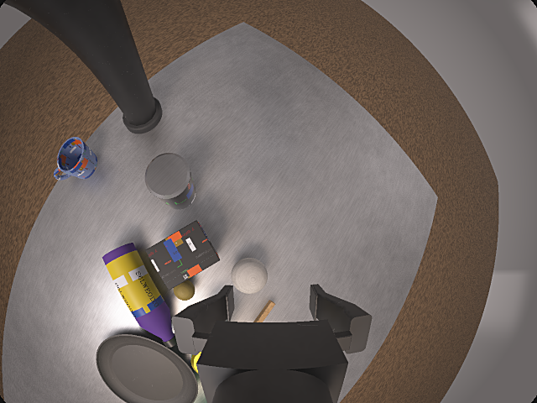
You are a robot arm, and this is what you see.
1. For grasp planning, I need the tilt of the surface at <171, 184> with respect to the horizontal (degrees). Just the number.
0
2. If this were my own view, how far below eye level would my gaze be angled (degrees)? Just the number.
72
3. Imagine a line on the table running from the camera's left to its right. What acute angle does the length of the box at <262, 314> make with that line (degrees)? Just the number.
55
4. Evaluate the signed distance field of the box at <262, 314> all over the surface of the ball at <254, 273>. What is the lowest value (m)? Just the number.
0.044
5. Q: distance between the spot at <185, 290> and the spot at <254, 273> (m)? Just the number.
0.122
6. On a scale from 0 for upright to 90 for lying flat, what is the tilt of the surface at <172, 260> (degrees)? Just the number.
90
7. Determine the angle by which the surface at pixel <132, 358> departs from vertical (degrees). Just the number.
90
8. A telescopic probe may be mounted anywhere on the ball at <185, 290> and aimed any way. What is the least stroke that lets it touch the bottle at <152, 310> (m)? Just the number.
0.024
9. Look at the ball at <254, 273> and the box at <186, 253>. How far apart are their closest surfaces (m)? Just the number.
0.032
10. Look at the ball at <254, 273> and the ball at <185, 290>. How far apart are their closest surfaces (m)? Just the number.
0.069
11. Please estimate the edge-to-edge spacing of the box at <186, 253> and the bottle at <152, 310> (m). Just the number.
0.036
